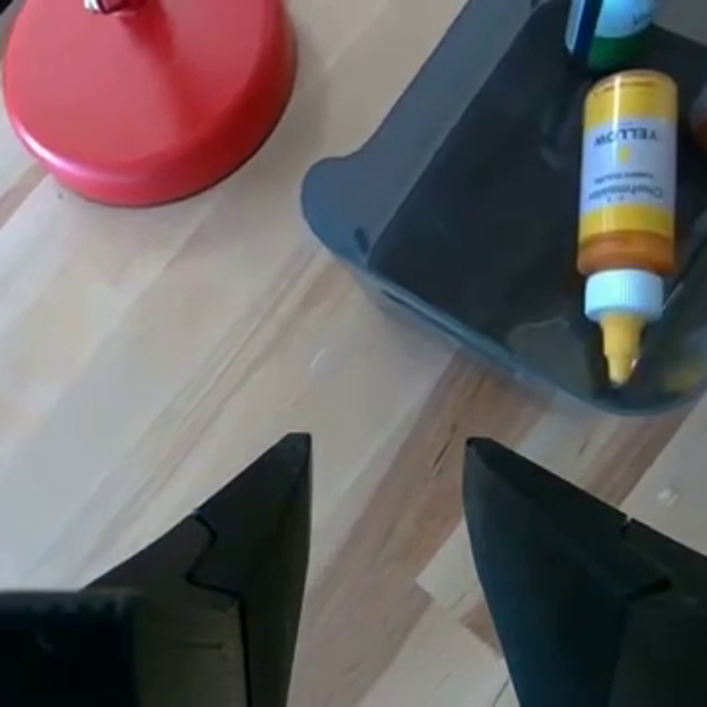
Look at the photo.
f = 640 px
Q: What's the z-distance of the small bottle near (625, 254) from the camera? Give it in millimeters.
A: 237 mm.
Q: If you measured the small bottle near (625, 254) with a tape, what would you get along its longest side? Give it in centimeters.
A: 12.2 cm.
